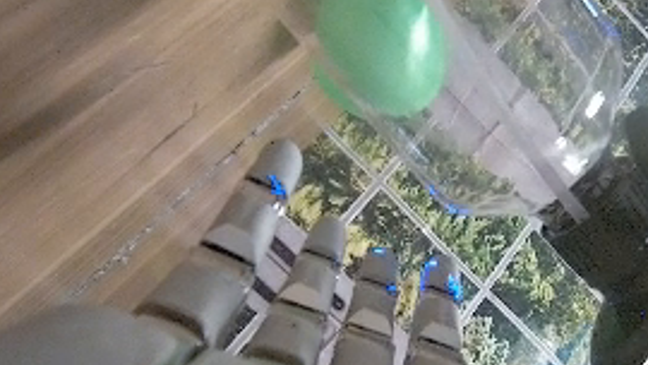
proximity winner point x=195, y=174 vs point x=224, y=104:
point x=224, y=104
distance from camera to point x=92, y=152 (centimetres):
22.5
farther from lens, point x=188, y=46 or point x=231, y=176:
point x=231, y=176
distance camera to point x=6, y=70 (centimetres):
15.2
direct distance point x=92, y=152–point x=320, y=181 (centimetres):
47.2
